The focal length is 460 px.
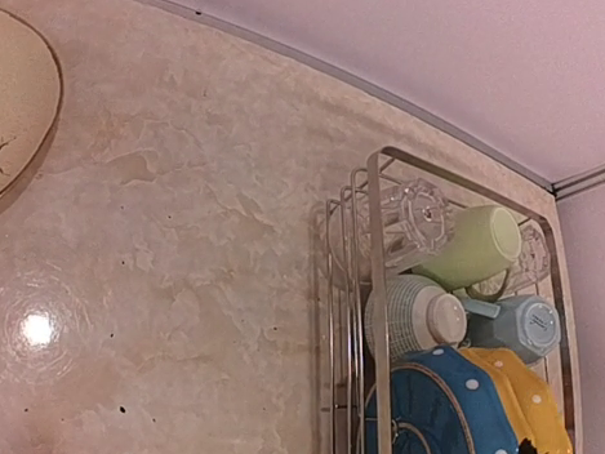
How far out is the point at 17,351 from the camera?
0.884 ft

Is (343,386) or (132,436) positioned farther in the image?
(343,386)

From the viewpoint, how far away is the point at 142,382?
31.3 cm

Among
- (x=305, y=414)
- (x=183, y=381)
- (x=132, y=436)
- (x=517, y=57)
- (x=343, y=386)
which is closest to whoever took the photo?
(x=132, y=436)

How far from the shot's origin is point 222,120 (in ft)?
1.409

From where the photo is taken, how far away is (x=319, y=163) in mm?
481

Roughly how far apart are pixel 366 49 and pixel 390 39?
1.33 inches

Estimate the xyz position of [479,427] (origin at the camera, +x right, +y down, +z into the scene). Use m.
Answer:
(0.106, 0.119, 0.240)

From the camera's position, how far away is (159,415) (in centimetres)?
31.1

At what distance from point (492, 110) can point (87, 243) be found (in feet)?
1.959

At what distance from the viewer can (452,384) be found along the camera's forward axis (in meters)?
0.270

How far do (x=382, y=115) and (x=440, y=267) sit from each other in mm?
226

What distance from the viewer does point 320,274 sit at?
43.7cm

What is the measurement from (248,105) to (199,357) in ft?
0.830

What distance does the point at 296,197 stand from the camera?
0.449 meters

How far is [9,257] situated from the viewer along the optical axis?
0.286m

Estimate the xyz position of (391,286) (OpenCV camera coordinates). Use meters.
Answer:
(0.084, 0.056, 0.423)

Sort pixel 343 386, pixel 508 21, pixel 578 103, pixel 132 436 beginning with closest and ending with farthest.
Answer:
pixel 132 436 < pixel 343 386 < pixel 508 21 < pixel 578 103

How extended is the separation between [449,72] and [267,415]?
488 mm

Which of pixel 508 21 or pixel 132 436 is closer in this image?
pixel 132 436

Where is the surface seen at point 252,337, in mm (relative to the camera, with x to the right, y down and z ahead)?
(-43, 92, 375)

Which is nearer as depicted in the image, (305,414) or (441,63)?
(305,414)

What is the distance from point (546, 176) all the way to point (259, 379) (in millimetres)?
767
